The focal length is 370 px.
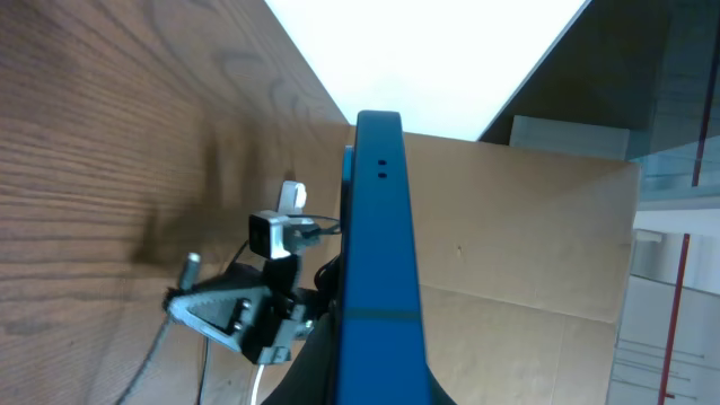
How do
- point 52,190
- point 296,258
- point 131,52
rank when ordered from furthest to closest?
point 296,258, point 131,52, point 52,190

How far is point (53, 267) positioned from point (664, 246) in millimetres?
3759

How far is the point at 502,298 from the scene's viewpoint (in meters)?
0.958

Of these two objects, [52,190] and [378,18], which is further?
[378,18]

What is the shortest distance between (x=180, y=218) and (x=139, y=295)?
80 mm

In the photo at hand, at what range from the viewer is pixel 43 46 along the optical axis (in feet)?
0.697

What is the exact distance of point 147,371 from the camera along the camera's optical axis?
0.356 m

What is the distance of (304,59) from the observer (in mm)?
626

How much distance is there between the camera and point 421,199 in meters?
1.012

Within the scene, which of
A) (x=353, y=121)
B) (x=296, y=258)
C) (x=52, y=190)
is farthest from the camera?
(x=353, y=121)

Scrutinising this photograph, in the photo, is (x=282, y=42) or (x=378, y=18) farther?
(x=282, y=42)

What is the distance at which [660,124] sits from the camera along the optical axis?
101.13 inches

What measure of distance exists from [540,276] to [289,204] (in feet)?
2.265

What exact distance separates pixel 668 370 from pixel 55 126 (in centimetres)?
381.8

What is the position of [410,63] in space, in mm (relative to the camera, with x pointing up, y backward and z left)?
(223, -589, -81)

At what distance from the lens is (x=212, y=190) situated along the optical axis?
416 mm

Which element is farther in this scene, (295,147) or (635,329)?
(635,329)

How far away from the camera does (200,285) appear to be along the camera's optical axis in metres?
0.312

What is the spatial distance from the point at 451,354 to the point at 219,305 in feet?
2.703

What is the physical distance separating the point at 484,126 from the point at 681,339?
10.192ft

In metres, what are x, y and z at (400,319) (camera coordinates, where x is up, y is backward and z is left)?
(-0.022, -0.069, -0.008)

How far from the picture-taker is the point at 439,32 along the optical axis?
47.9 centimetres

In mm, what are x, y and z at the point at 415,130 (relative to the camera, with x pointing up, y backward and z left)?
(198, -1004, -153)
